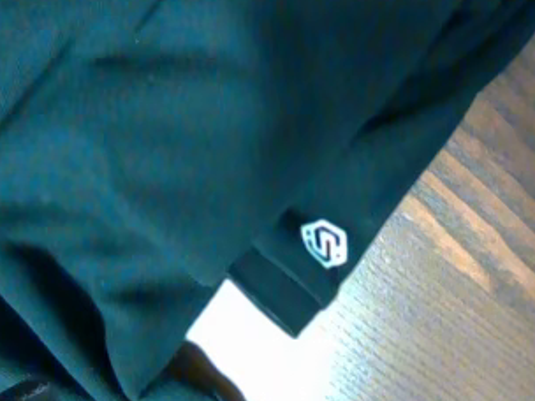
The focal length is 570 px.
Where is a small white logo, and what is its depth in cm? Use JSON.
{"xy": [326, 240], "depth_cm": 20.5}
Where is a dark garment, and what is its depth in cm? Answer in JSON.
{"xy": [108, 80], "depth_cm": 18.0}
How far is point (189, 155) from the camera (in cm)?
18.1
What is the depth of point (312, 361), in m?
0.220
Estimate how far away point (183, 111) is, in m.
0.180
